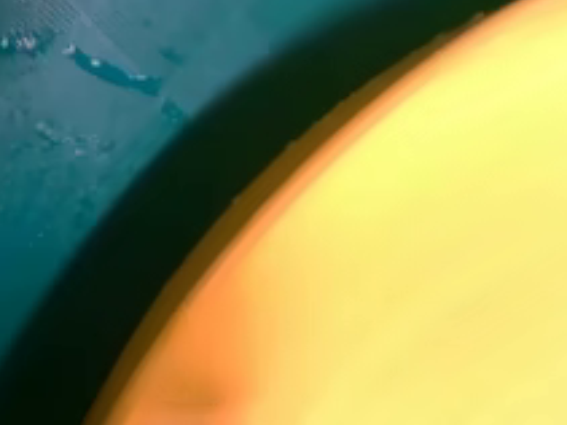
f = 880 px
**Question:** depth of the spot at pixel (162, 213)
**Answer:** 4.0 in.

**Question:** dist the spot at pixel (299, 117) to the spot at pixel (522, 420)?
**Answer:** 2.3 in.

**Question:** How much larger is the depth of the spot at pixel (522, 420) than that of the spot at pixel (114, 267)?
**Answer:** 1.2 in.

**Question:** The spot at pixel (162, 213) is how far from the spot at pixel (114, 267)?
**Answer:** 0.3 in.

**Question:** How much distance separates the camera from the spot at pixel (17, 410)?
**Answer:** 4.0 in.

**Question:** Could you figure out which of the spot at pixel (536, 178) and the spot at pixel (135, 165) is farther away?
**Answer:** The spot at pixel (536, 178).

